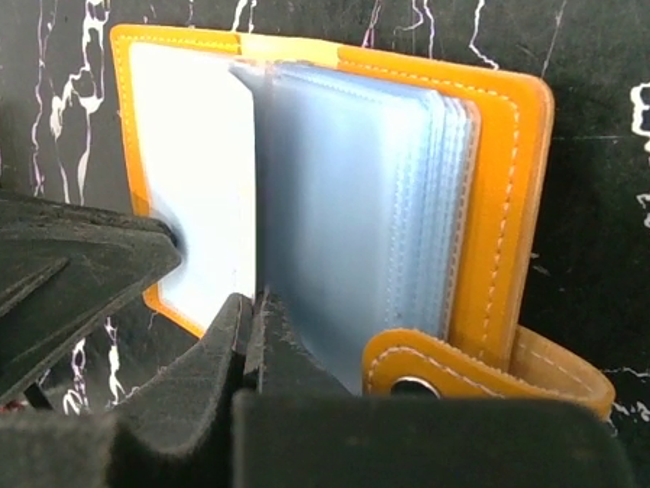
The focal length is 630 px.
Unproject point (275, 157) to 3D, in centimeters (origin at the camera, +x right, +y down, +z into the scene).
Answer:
(-1.1, -2.0, 14.3)

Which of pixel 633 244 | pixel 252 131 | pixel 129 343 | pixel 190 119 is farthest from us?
pixel 129 343

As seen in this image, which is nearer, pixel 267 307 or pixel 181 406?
pixel 181 406

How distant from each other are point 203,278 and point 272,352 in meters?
0.10

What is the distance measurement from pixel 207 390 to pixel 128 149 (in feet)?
0.49

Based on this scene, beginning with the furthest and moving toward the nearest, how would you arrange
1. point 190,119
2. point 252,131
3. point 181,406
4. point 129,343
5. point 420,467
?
point 129,343 → point 190,119 → point 252,131 → point 181,406 → point 420,467

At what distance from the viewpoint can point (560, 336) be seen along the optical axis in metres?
0.13

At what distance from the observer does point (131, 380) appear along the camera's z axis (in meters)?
0.28

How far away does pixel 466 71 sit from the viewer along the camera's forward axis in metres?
0.10

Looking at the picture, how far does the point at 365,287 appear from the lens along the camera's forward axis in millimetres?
127

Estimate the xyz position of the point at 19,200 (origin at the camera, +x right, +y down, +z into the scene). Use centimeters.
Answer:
(-9.6, -1.4, 19.0)

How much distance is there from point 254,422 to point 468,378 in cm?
7.7

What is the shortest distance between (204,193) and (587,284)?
10.4cm

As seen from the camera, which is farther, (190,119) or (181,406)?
(190,119)

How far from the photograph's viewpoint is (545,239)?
0.411 ft

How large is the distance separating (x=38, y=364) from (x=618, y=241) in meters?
0.17

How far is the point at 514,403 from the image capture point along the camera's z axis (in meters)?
0.04

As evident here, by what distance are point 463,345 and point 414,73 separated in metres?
0.05

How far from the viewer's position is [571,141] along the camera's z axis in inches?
4.59

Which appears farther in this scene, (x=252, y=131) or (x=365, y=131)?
(x=252, y=131)

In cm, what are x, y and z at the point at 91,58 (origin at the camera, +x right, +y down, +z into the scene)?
(-8.8, -7.0, 23.0)

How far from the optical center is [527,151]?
3.82 inches

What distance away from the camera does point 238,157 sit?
15.5 cm
